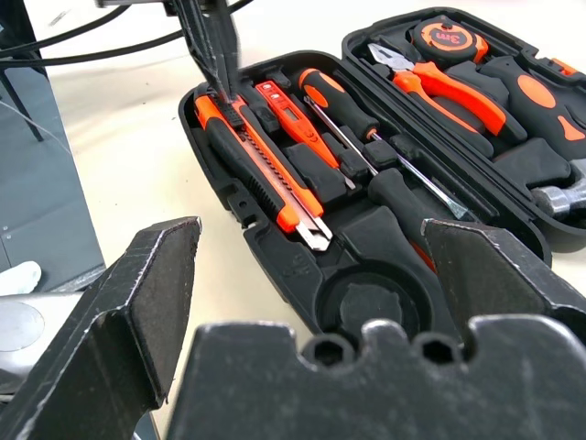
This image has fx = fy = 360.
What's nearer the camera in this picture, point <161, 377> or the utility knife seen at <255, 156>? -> Point <161, 377> sits closer.
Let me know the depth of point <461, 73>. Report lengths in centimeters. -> 28.8 centimeters, roughly.
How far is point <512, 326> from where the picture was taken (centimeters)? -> 5.1 centimeters from the camera.
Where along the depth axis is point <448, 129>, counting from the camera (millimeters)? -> That's 246 millimeters.
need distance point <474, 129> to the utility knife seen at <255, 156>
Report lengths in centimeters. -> Around 15.6 centimeters, point to point.
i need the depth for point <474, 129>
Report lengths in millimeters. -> Roughly 259 millimeters from the viewpoint.
